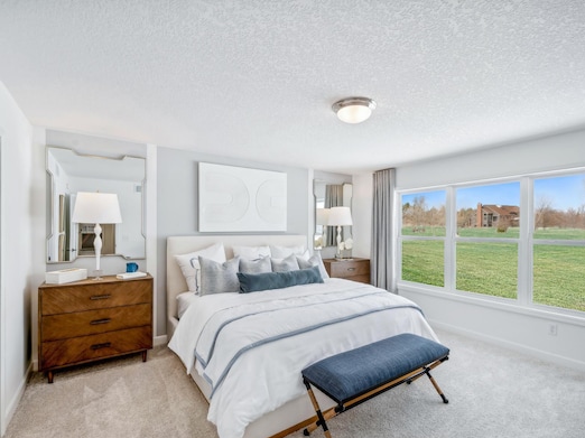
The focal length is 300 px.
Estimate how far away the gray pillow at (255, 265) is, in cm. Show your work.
Edge pixels: (238, 267), (271, 264)
Real size ≈ 37.5 cm
Size in pixels = √((271 - 238)² + (267 - 264)²) = 33 px
Depth = focal length × real size / size in pixels = 300 × 37.5 / 33 = 340.9 cm
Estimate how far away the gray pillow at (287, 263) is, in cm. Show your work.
Edge pixels: (271, 267), (298, 261)
Real size ≈ 32.3 cm
Size in pixels = √((298 - 271)² + (267 - 261)²) = 28 px
Depth = focal length × real size / size in pixels = 300 × 32.3 / 28 = 346.1 cm
